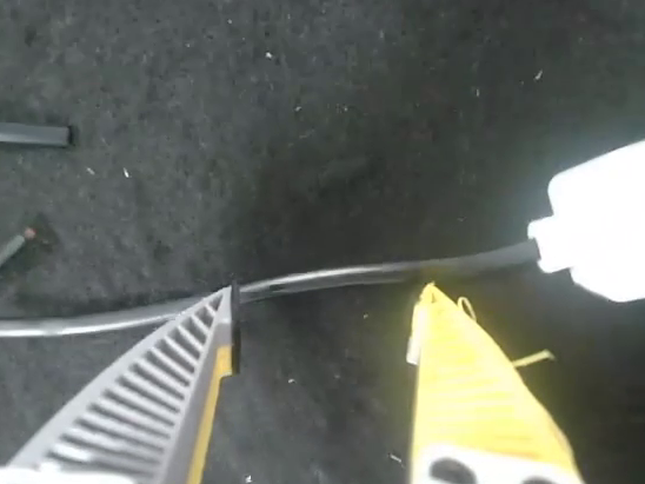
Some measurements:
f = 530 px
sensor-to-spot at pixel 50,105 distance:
13.0 centimetres
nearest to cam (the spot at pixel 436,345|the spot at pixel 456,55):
The spot at pixel 436,345
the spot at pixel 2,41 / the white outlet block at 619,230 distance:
14.9 centimetres
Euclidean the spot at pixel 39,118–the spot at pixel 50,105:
0.4 centimetres
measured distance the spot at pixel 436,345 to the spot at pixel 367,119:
5.6 centimetres
